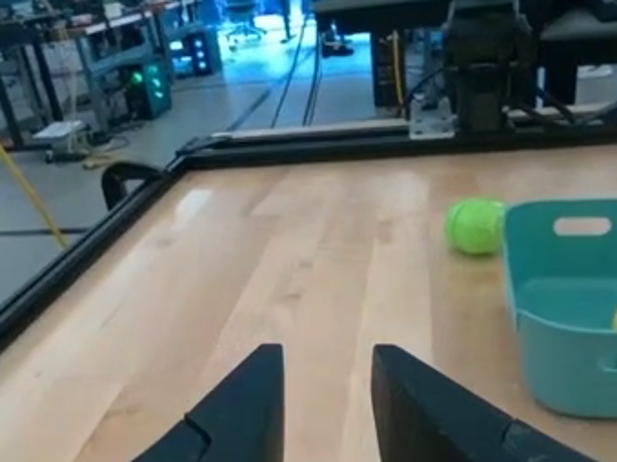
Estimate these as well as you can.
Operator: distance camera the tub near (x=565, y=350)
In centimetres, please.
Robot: It's 26.8 cm away.
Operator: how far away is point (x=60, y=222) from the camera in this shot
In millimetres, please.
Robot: I'd estimate 2833 mm.
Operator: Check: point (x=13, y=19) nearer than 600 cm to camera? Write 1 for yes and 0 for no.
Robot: 1
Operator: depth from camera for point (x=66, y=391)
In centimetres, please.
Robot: Estimated at 35.5 cm.
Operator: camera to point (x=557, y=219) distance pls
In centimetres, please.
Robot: It's roughly 38.7 cm from the lens.
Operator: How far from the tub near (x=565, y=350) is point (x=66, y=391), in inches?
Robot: The distance is about 11.2 in.
